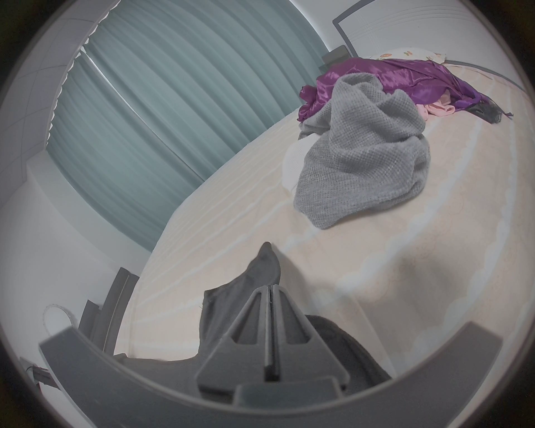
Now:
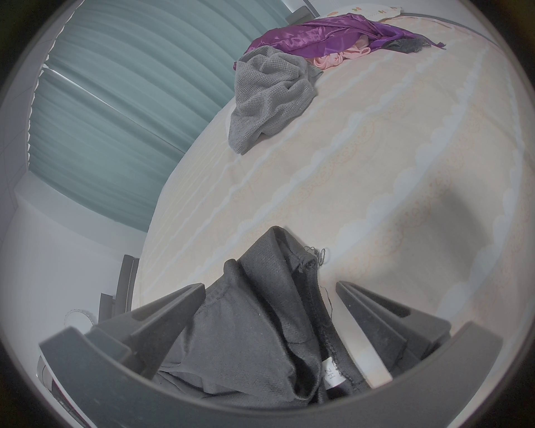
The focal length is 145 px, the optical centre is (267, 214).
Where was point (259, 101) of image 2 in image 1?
[384, 159]
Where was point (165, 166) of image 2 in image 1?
[182, 190]
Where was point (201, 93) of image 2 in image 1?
[231, 122]
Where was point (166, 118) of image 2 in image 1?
[192, 141]
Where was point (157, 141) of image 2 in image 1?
[178, 162]
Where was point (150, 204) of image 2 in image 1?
[159, 223]
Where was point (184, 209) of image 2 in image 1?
[203, 271]
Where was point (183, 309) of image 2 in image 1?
on the gripper
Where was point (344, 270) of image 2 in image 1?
out of view
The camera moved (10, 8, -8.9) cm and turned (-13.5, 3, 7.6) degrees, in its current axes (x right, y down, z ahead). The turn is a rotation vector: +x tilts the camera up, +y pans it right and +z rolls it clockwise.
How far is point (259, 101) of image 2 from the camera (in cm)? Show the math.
Same point in image 1: (384, 159)
Lens distortion: too large to triangulate
Estimated depth ≈ 18.0 cm
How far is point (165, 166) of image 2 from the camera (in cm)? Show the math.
Same point in image 1: (182, 190)
Lens distortion: too large to triangulate
Estimated depth ≈ 134.5 cm
